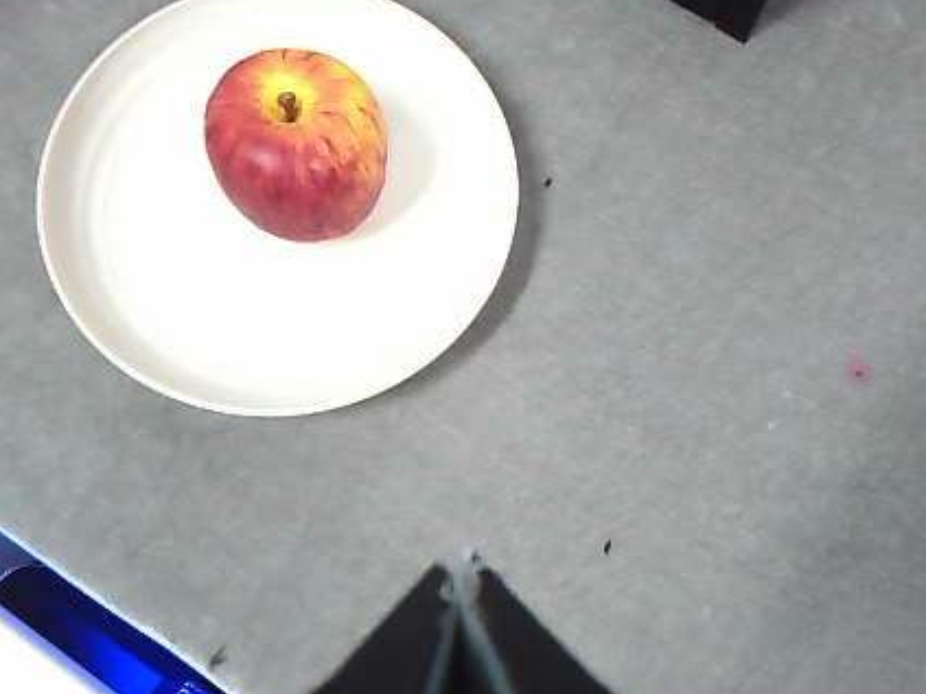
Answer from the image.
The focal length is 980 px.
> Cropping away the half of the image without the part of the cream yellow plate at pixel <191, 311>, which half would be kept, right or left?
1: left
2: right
1
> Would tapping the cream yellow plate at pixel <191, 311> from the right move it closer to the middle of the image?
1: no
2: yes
1
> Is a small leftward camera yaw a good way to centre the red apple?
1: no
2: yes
2
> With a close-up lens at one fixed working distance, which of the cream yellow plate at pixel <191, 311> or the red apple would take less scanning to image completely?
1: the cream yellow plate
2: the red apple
2
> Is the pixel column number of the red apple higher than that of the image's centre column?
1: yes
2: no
2
